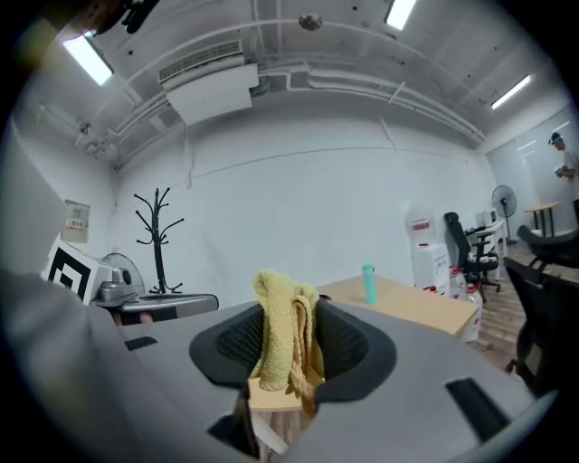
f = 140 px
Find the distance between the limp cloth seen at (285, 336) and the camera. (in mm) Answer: 87 millimeters.
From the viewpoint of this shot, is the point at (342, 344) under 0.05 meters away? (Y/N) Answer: N.
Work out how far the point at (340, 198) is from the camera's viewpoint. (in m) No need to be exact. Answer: 1.37 meters.
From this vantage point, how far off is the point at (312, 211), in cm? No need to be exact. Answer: 136 centimeters.
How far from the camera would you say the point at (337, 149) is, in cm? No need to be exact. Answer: 146 centimeters.
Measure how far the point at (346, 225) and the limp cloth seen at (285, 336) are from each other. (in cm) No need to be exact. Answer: 138 centimeters.
